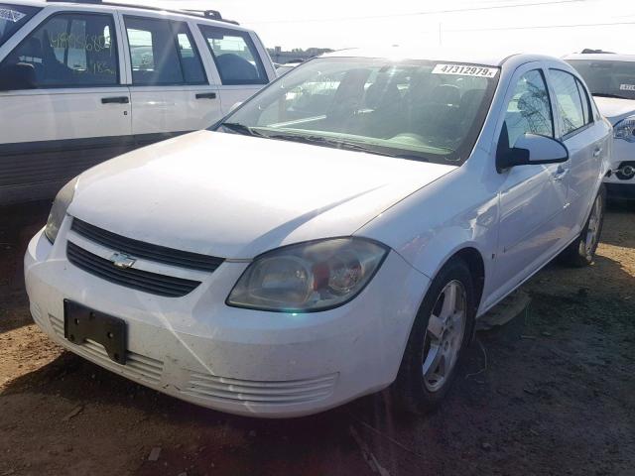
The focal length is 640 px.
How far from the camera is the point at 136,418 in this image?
2750 mm

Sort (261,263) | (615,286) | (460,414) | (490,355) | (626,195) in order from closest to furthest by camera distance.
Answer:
(261,263) < (460,414) < (490,355) < (615,286) < (626,195)

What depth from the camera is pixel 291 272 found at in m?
2.33

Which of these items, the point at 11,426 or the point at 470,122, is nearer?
the point at 11,426

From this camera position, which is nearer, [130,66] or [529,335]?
[529,335]

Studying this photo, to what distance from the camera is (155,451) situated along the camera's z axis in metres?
2.54

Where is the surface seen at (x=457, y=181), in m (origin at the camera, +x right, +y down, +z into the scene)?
(0.63, -0.25, 2.89)

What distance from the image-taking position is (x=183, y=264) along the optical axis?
236cm

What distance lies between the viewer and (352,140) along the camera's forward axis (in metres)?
3.35

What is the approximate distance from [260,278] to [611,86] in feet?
24.4

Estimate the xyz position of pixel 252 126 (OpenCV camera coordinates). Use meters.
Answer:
(-0.38, -0.65, 3.77)

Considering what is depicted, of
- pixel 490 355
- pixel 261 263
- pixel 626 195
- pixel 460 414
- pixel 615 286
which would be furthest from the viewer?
pixel 626 195

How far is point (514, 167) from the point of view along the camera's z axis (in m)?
3.35

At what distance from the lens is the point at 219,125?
3867 mm

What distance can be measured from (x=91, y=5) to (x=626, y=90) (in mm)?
6394

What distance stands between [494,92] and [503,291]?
1085 millimetres

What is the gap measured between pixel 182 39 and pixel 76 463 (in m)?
4.43

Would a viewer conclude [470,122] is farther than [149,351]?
Yes

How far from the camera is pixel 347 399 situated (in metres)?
2.39

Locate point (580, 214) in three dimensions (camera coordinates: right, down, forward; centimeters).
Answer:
(190, -17, 464)

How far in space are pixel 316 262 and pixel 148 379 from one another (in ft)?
2.52

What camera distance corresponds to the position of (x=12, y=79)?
462cm

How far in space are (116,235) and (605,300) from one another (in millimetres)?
3522
